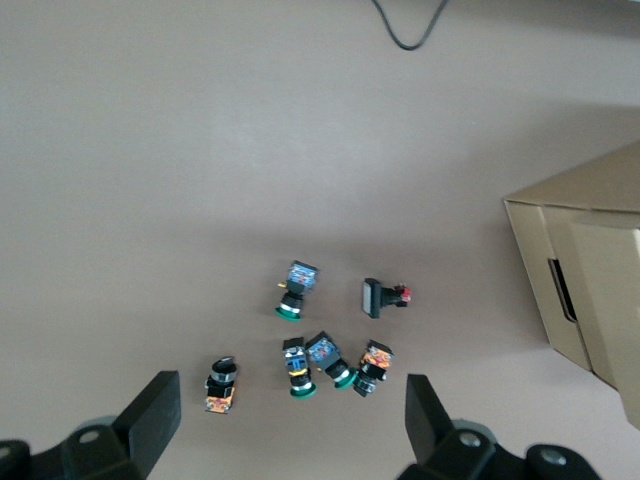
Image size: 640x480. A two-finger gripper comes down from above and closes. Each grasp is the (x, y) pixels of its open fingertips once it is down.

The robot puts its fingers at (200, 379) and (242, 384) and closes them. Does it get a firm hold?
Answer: Yes

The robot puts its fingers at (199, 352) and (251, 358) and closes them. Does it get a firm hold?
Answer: No

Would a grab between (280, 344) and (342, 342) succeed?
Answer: Yes

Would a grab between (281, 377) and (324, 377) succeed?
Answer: Yes

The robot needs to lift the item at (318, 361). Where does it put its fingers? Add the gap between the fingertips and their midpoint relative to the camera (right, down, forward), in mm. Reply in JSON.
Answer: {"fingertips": [[326, 386], [330, 329]], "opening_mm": 89, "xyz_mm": [9, 170, 561]}

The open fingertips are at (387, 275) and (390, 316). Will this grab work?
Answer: Yes

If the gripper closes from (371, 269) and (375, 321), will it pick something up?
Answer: Yes

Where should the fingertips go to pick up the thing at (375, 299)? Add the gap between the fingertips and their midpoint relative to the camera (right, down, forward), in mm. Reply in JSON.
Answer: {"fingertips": [[369, 270], [395, 315]], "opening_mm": 77, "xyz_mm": [85, 73, 550]}

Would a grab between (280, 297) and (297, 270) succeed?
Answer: No

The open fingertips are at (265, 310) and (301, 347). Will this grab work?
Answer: No

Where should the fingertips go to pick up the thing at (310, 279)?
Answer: [[277, 281], [314, 295]]

